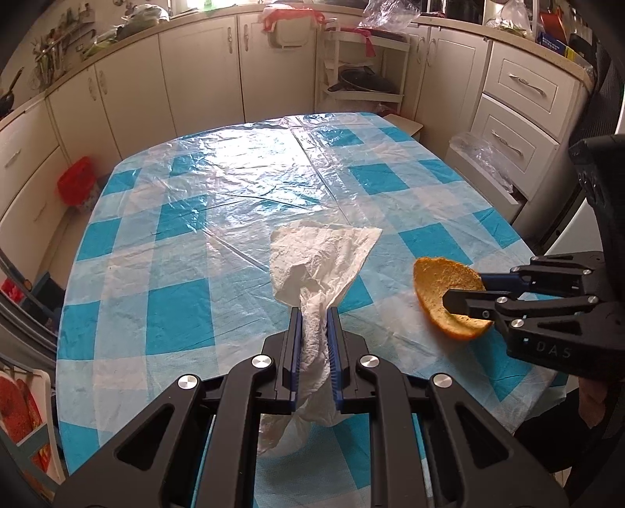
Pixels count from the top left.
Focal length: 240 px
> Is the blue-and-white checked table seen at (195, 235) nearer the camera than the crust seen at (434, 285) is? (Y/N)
N
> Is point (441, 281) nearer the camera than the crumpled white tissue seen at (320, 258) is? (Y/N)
N
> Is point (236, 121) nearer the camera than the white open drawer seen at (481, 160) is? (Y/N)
N
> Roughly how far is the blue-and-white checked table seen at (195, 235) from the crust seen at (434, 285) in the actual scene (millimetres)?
It's about 201 millimetres.
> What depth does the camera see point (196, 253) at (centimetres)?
Depth: 18.9 centimetres.
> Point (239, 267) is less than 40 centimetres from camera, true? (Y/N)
Y
